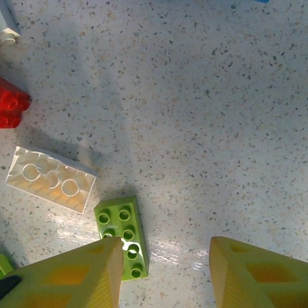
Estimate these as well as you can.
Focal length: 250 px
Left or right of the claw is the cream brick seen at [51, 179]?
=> left
